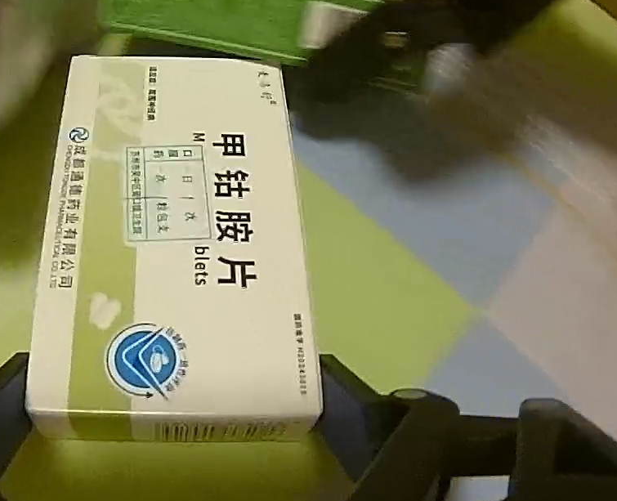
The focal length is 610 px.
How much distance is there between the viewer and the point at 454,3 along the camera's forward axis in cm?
13.8

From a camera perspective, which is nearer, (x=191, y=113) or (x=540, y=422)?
(x=540, y=422)

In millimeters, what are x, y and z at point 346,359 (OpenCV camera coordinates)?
(12, 32, 179)

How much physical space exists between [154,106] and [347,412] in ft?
0.32

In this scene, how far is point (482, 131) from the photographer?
0.785 ft

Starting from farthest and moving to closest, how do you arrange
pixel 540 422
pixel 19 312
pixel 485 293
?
pixel 485 293 > pixel 19 312 > pixel 540 422

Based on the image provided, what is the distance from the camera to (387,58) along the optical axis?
174 mm

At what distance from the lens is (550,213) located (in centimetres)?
22.7

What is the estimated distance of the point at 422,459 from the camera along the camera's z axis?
0.08m

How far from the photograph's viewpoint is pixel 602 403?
19.2cm

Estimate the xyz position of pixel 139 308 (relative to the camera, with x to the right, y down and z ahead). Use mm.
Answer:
(-38, 13, 133)

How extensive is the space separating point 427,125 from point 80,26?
0.14 meters

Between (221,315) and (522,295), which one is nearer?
(221,315)

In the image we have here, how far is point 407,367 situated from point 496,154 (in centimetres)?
10.1

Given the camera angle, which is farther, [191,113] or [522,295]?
[522,295]

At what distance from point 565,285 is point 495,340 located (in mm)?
41

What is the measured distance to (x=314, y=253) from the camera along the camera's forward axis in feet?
0.64

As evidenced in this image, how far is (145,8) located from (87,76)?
36 millimetres

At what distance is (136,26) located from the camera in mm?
184

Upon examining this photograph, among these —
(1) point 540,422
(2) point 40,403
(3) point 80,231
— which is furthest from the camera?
(3) point 80,231

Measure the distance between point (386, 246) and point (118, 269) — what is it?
0.10 m

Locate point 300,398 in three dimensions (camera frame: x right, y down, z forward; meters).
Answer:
(-0.001, 0.032, 0.130)

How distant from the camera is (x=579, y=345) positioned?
0.659 feet
